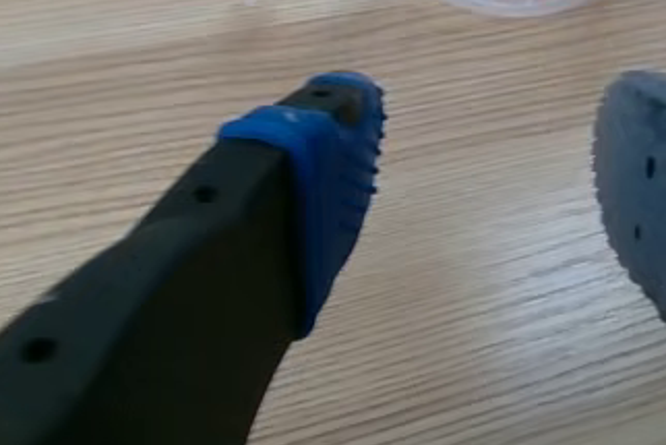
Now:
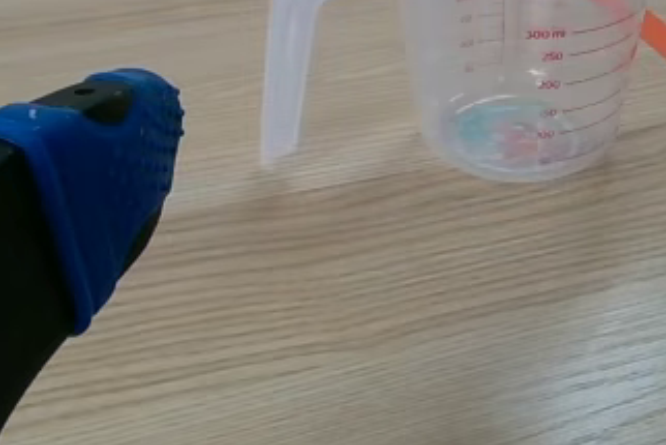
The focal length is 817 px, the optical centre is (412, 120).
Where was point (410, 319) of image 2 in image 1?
[399, 148]
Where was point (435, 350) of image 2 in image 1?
[425, 177]
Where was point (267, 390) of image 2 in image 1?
hidden
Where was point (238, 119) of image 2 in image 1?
out of view
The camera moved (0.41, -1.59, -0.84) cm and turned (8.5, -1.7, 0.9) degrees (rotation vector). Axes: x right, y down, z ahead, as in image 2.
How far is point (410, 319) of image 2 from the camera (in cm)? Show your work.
Match in image 1: (399, 148)
Lens distortion: small
With the camera's turn undone = (399, 148) rotated by (-8.5, 1.7, -0.9) degrees = (425, 271)
Disparity in y = 271 - 319 = -48 px
Pixels from centre = 271 - 120 = 151 px
Depth = (focal length × move down - pixels from centre × move ahead) / disparity = (817 × (-1.59) - 151 × (-0.84)) / (-48) = (-1299.03 - (-126.84)) / (-48) = -1172.19 / (-48) = 24.4 cm
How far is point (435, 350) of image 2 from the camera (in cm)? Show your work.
Match in image 1: (425, 177)
Lens distortion: small
With the camera's turn undone = (425, 177) rotated by (-8.5, 1.7, -0.9) degrees = (452, 301)
Disparity in y = 301 - 350 = -49 px
Pixels from centre = 301 - 120 = 181 px
Depth = (focal length × move down - pixels from centre × move ahead) / disparity = (817 × (-1.59) - 181 × (-0.84)) / (-49) = (-1299.03 - (-152.04)) / (-49) = -1146.99 / (-49) = 23.4 cm
